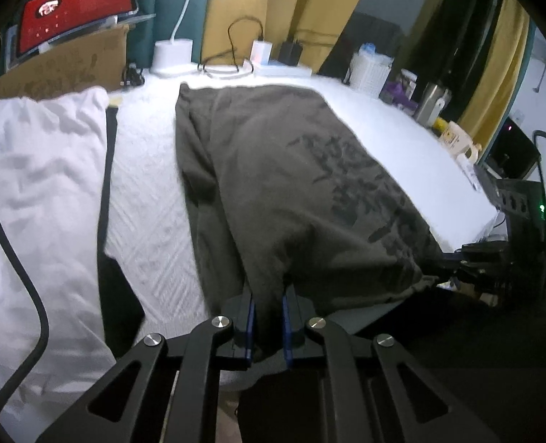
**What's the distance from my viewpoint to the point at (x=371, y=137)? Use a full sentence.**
Looking through the camera, the point at (x=371, y=137) is about 35.3 cm away.

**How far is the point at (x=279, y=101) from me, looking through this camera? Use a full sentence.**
The distance from the camera to the point at (x=279, y=101) is 29.4 cm.

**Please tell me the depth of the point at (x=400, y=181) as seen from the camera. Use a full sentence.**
Seen from the camera, the point at (x=400, y=181) lies at a depth of 28.7 cm.

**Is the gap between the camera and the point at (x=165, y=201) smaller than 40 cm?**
Yes.

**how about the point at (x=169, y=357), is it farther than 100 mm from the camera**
No.

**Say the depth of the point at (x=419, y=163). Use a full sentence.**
Looking through the camera, the point at (x=419, y=163) is about 35.7 cm away.

